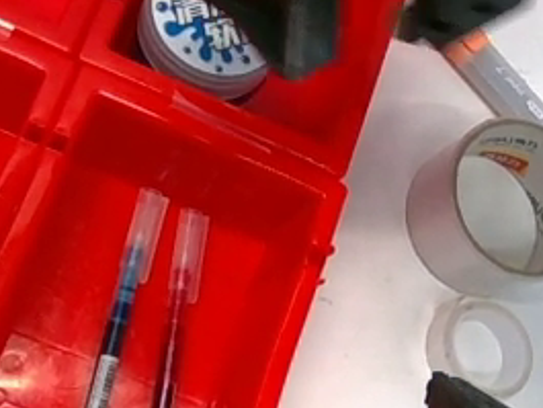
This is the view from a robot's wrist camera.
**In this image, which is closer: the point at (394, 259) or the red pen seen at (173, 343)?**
The red pen seen at (173, 343).

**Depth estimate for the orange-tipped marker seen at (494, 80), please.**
0.461 meters.

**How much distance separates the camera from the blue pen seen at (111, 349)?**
0.355 meters.

